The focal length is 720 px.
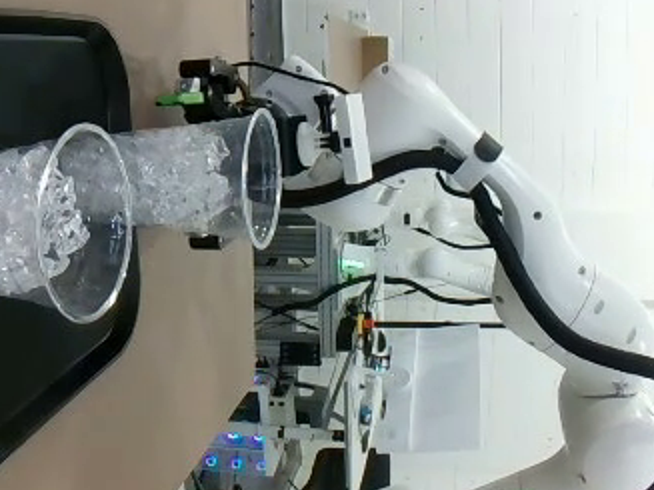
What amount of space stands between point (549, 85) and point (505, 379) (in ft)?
5.18

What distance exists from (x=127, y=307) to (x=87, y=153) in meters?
0.27

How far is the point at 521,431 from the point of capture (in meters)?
3.84

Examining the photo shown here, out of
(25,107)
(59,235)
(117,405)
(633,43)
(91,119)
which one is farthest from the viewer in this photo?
(633,43)

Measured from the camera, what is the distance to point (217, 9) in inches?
30.37

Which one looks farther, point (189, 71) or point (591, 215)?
point (591, 215)

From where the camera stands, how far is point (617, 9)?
3.25m

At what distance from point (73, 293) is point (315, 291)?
6.471ft

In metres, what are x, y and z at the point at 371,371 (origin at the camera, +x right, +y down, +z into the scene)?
(0.160, 0.450, 2.553)

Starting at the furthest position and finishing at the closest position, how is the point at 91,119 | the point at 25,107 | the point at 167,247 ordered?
the point at 167,247
the point at 91,119
the point at 25,107

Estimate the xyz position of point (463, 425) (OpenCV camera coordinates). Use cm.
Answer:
(48.2, 62.4, 244.2)

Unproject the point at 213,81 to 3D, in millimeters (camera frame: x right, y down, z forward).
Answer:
(-90, -133, 567)

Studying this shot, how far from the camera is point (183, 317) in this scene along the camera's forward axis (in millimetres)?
742

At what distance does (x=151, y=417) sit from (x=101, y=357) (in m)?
0.15

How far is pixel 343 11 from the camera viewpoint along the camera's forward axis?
143.09 inches

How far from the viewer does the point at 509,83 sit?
3.49 metres

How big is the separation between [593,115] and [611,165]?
0.867 ft

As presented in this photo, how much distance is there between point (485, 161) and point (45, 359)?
0.41 m

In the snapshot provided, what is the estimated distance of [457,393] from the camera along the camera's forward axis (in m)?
2.54

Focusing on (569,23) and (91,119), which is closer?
(91,119)

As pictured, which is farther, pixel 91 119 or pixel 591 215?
pixel 591 215

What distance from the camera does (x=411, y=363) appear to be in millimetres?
2692

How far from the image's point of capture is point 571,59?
337.4cm
